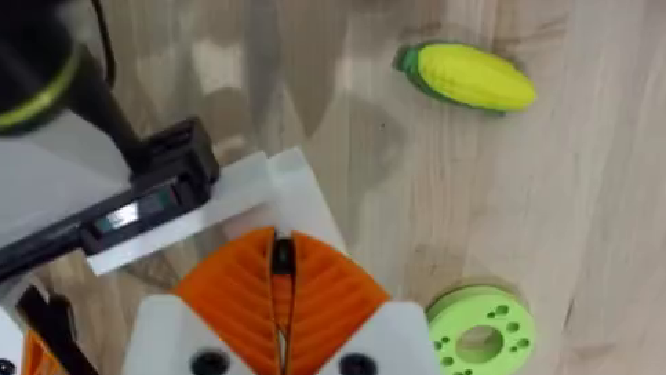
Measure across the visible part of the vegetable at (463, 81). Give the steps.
Real span: about 3.5 cm
Edges: (457, 103), (474, 45)
Span in pixels = sqrt((474 - 457)^2 + (103 - 45)^2) = 60 px
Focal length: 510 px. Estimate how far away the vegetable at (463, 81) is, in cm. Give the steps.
Depth = focal length * real span / span in pixels = 510 * 3.5 / 60 = 29.8 cm
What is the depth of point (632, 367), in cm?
43.8
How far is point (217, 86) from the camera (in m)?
0.341
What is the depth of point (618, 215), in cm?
37.9
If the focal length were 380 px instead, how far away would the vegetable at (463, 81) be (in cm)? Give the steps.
Depth = focal length * real span / span in pixels = 380 * 3.5 / 60 = 22.2 cm
